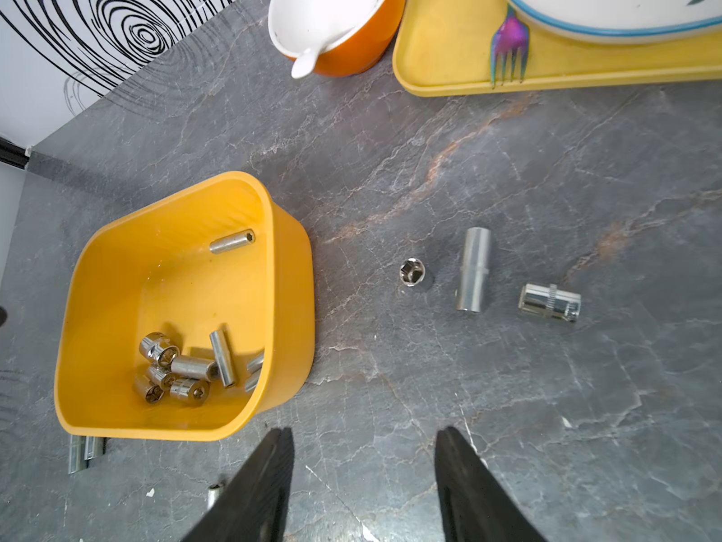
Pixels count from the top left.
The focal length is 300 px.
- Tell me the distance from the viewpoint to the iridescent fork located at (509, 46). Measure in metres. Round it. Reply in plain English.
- From the viewpoint of this photo, the iridescent fork located at (509, 46) is 0.21 m away.
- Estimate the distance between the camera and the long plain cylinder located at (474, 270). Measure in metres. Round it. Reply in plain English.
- In this image, the depth of the long plain cylinder located at (474, 270) is roughly 0.18 m.
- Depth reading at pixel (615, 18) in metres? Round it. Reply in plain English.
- The scene depth at pixel (615, 18) is 0.17 m.
